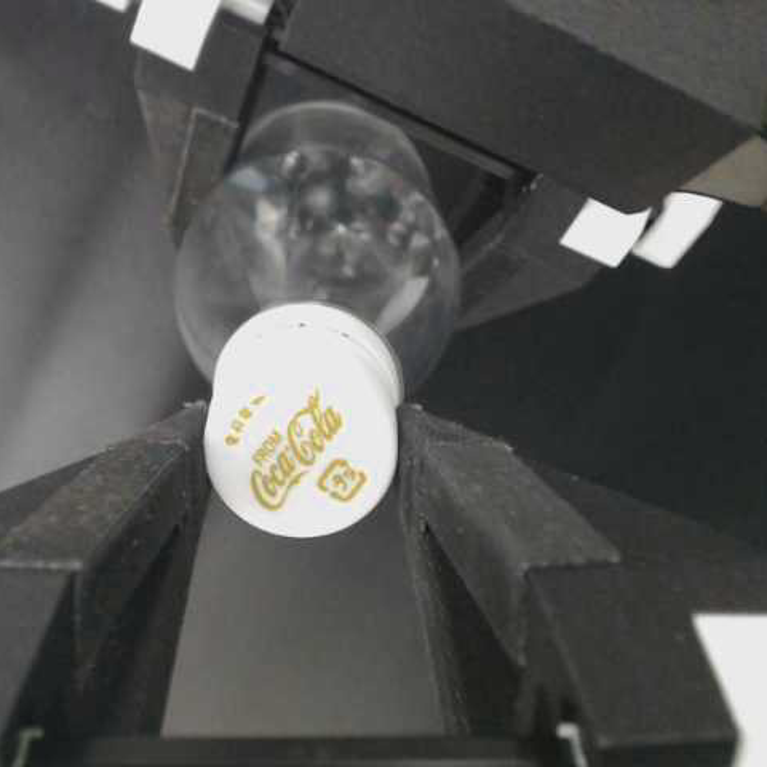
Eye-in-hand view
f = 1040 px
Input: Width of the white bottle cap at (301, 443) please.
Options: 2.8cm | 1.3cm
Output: 2.8cm
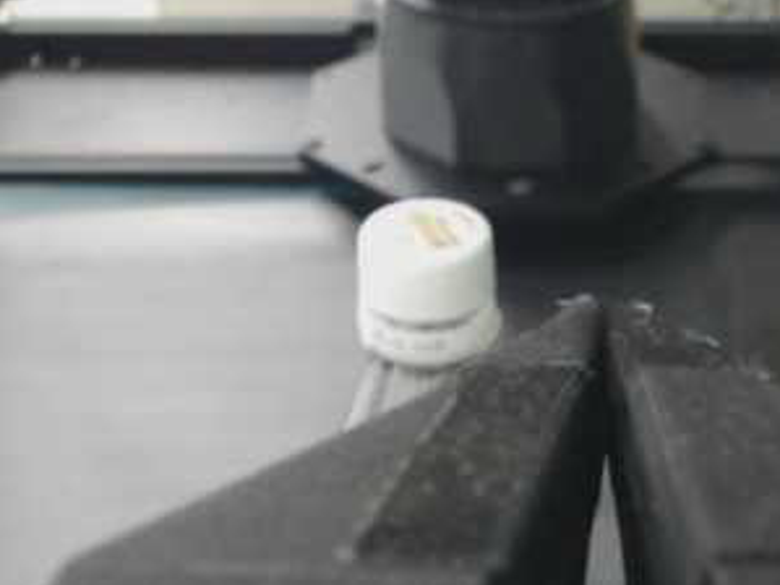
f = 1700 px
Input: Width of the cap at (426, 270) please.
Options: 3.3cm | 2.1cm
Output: 3.3cm
